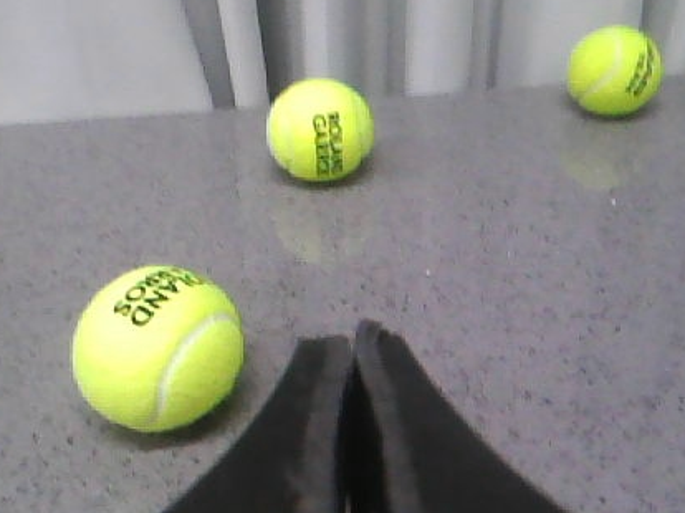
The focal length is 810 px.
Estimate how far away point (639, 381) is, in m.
0.365
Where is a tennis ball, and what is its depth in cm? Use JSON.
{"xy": [158, 345], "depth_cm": 31.5}
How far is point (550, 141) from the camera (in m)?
0.576
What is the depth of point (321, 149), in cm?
50.1
